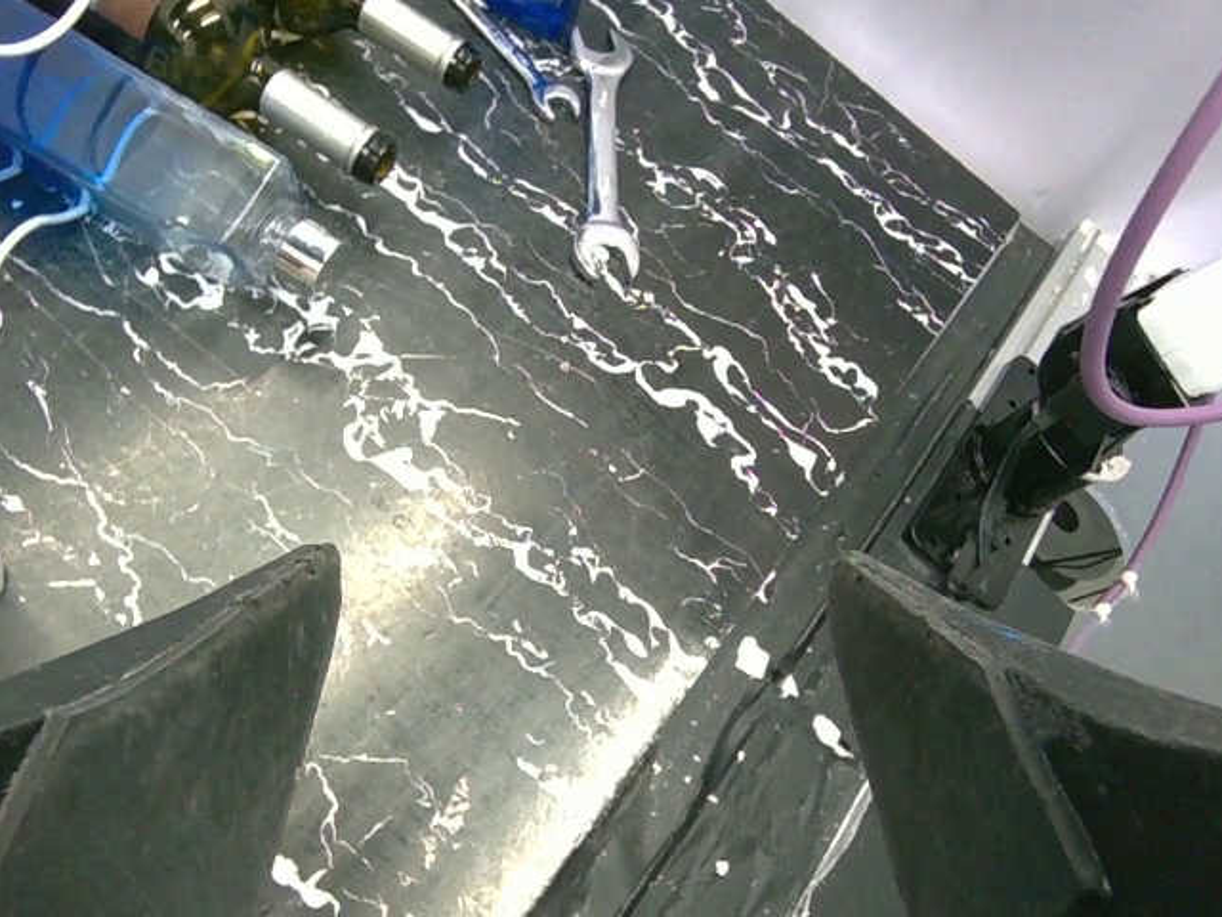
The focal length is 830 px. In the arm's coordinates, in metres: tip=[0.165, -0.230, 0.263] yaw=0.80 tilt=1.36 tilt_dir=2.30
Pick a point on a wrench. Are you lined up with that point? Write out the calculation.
Wrench: pixel (600, 237)
Going straight down, the gripper lands at: (406, 752)
Offset right in the picture ≈ 0.085 m
Offset up in the picture ≈ 0.306 m
Picture right, in the arm's axes = (cos(yaw), sin(yaw)) = (cos(0.80), sin(0.80)) = (0.697, 0.717)
Picture up, in the arm's axes = (-sin(yaw), cos(yaw)) = (-0.717, 0.697)
Move = offset right * picture right + offset up * picture up = 0.085 * (0.697, 0.717) + 0.306 * (-0.717, 0.697) = (-0.160, 0.274) m
Target = tip + move = (0.165, -0.230) + (-0.160, 0.274) = (0.005, 0.044) m
Distance to move = sqrt((-0.160)^2 + 0.274^2) = 0.317 m
Lined up (within 0.02 m)? 0.317 >= 0.02, so no
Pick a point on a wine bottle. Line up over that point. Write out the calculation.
Wine bottle: pixel (195, 39)
Going straight down, the gripper lands at: (406, 752)
Offset right in the picture ≈ -0.147 m
Offset up in the picture ≈ 0.324 m
Picture right, in the arm's axes = (cos(yaw), sin(yaw)) = (cos(0.80), sin(0.80)) = (0.697, 0.717)
Picture up, in the arm's axes = (-sin(yaw), cos(yaw)) = (-0.717, 0.697)
Move = offset right * picture right + offset up * picture up = -0.147 * (0.697, 0.717) + 0.324 * (-0.717, 0.697) = (-0.335, 0.120) m
Target = tip + move = (0.165, -0.230) + (-0.335, 0.120) = (-0.170, -0.110) m
Distance to move = sqrt((-0.335)^2 + 0.120^2) = 0.356 m
Lined up already (within 0.02 m)? 0.356 >= 0.02, so no
